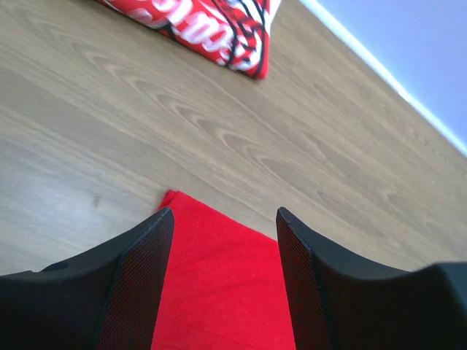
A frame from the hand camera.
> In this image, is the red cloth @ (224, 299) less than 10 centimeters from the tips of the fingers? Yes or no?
No
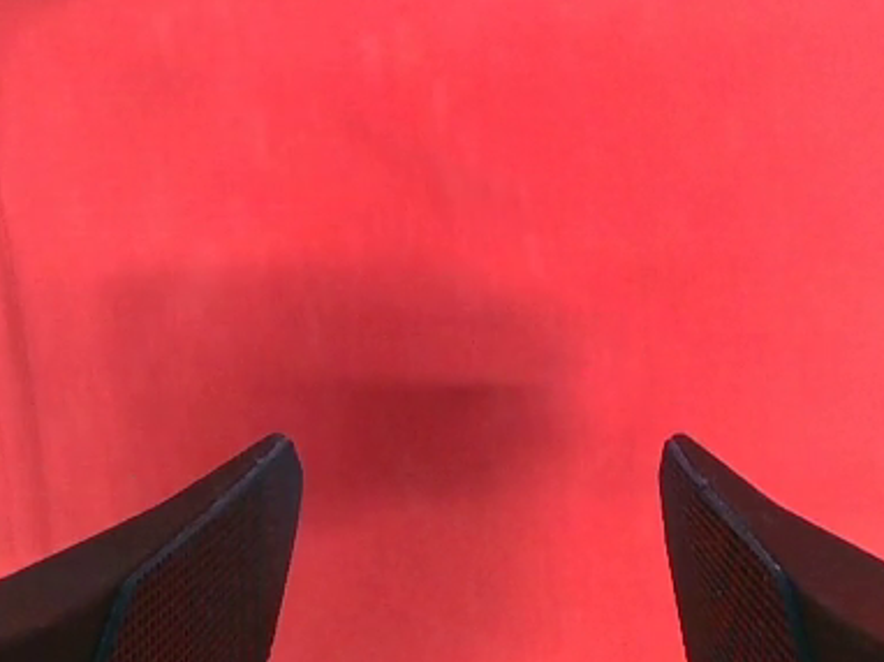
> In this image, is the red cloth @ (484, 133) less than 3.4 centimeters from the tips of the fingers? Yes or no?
No
